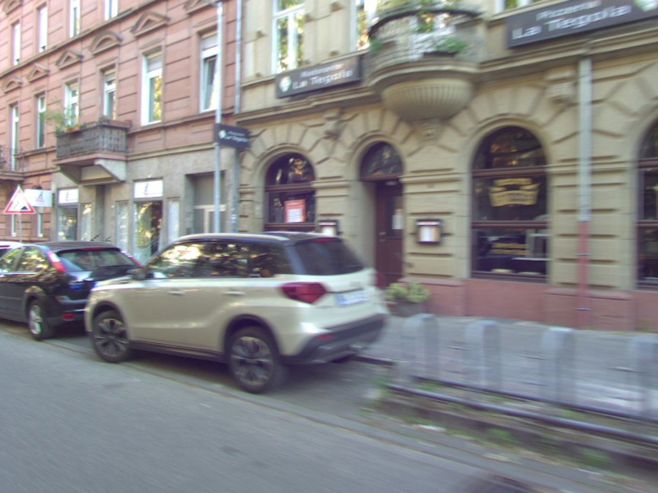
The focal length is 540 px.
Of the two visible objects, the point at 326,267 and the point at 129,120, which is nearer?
the point at 326,267

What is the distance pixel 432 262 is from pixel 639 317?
339cm

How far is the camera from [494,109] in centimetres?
924

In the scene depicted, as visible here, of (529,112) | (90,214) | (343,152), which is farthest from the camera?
(90,214)

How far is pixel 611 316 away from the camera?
8082mm

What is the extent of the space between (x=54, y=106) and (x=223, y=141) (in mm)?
11803

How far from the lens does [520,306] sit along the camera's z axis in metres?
9.12

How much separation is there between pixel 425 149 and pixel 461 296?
8.84 ft

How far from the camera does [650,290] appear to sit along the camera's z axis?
801cm

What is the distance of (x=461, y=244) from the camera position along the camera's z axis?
9.81 metres

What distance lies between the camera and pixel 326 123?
11601 mm

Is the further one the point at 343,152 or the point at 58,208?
the point at 58,208

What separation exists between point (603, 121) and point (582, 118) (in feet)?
1.06

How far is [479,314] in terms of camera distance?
961 cm

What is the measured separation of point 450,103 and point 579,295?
3706 millimetres

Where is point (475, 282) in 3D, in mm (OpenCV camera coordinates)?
(2586, 607, 9651)

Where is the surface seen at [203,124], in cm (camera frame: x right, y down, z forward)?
(-335, -318, 1442)

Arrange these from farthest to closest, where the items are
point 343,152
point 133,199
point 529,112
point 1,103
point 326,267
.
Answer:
point 1,103, point 133,199, point 343,152, point 529,112, point 326,267

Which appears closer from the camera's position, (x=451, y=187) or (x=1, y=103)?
(x=451, y=187)

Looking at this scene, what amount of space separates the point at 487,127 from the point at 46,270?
8044mm

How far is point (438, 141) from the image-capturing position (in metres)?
9.95

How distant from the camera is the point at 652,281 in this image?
8154 millimetres

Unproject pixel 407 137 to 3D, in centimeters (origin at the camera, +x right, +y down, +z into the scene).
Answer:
(150, -202, 1035)
